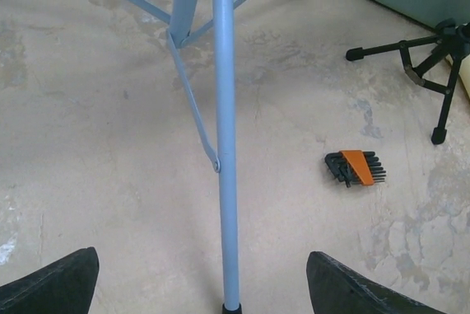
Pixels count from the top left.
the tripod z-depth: 16.2 inches.
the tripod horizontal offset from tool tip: Right by 11.1 inches.
